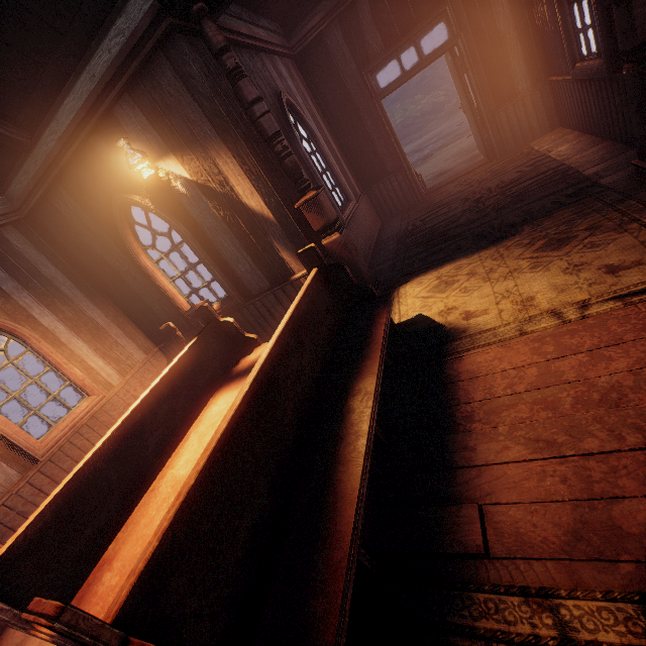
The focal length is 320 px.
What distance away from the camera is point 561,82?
17.2ft

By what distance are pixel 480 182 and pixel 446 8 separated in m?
2.92

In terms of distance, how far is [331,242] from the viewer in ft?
14.0

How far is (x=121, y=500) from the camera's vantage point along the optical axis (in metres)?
2.70

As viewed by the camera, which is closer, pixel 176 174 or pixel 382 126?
pixel 176 174

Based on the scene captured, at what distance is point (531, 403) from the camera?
2.10m

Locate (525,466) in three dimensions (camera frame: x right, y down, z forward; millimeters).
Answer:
(1143, 812, 1824)

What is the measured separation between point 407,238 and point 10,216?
6.43m

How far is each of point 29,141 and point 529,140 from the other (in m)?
8.31

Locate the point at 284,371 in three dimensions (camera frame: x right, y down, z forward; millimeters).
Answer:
(-278, 350, 2307)

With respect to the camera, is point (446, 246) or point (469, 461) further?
point (446, 246)

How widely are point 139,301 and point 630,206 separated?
6.80m

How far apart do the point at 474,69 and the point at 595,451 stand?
22.8 feet

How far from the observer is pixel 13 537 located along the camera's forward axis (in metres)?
2.15

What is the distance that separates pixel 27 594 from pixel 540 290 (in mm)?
4411

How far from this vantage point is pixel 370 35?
6004 millimetres

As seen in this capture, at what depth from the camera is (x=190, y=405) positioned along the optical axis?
351cm

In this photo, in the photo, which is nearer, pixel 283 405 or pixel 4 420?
pixel 283 405

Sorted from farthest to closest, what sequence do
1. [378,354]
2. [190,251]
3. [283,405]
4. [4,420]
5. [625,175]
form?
[190,251] > [4,420] > [625,175] > [378,354] > [283,405]

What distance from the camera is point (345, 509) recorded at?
164 centimetres

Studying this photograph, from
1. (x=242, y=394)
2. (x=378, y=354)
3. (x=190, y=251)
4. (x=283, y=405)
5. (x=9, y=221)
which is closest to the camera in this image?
(x=242, y=394)

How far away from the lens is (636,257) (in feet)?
8.29

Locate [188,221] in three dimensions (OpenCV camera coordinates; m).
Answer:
(-1.92, -1.44, 4.59)
